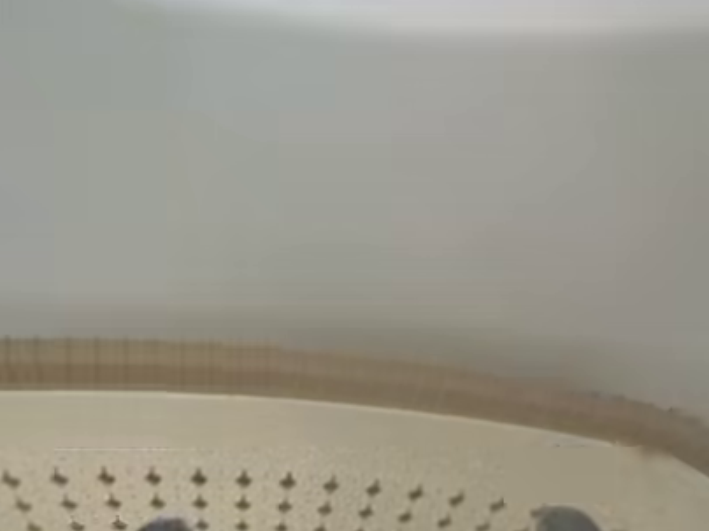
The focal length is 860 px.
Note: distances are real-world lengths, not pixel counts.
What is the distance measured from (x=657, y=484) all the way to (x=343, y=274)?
0.100m

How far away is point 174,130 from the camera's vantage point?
16.8cm

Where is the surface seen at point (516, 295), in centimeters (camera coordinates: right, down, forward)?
(4.0, 0.8, 21.6)

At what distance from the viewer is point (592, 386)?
26.1 centimetres

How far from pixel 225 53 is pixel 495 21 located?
0.149ft

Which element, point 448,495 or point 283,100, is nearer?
point 283,100

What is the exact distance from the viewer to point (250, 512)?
25.9 centimetres

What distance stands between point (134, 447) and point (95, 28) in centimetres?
11.9

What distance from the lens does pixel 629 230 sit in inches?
7.58

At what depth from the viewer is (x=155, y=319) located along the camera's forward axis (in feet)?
0.741

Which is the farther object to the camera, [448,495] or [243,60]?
[448,495]

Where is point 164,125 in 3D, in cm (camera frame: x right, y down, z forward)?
(-3.5, -2.6, 16.7)

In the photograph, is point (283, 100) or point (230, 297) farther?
point (230, 297)

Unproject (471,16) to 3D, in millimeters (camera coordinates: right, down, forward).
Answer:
(19, -41, 148)

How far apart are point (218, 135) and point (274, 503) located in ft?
0.424

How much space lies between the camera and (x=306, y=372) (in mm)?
215

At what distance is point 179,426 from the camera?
222mm

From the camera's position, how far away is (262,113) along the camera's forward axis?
0.164 m

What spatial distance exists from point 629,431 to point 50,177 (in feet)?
0.486

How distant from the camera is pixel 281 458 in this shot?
0.235 meters
